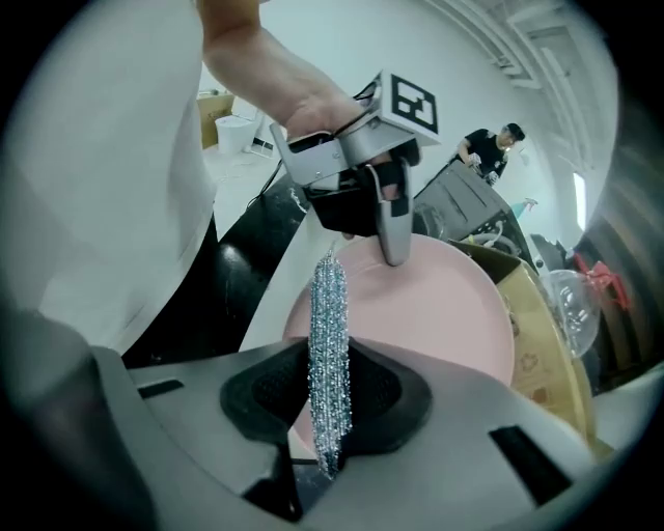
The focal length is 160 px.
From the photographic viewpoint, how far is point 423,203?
82.7 centimetres

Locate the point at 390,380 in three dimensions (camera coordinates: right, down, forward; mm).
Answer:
(26, 52, 57)

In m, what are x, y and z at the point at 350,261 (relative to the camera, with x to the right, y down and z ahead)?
(0.019, 0.000, 0.168)

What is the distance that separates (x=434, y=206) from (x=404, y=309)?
0.81 m

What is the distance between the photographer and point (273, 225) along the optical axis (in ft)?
0.80

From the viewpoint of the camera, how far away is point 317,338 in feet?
0.27

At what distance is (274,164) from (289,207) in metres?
1.75

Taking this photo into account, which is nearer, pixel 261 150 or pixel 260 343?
pixel 260 343

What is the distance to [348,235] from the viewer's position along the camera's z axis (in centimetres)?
18.6

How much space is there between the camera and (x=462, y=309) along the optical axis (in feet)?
0.48

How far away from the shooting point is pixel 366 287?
174 mm

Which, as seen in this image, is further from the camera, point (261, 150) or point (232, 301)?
point (261, 150)

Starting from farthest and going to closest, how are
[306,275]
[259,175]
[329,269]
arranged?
[259,175]
[306,275]
[329,269]

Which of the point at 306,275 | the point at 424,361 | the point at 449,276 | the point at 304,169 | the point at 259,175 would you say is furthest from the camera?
the point at 259,175

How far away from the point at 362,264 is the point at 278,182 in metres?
0.26

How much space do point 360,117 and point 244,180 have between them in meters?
1.78

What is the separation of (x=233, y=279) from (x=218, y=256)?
0.04 m

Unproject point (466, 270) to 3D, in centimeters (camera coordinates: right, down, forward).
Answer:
(16.0, 1.0, 15.4)

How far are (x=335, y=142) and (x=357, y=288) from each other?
0.472 feet

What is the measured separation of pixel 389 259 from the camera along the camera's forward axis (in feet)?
0.55

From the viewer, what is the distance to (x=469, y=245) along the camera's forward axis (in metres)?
0.35

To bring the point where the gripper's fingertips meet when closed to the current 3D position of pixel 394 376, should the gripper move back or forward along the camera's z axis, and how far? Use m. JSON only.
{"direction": "back", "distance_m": 0.050}

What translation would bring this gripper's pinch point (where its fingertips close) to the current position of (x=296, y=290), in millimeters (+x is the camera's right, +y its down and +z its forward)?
(-45, -11, 114)

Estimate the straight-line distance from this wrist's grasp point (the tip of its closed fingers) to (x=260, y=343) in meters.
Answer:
0.11

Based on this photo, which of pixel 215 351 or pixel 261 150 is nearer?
pixel 215 351

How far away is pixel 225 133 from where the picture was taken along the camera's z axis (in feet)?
4.14

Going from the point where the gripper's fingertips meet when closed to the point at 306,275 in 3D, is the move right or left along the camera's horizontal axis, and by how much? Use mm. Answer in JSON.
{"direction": "left", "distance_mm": 33}
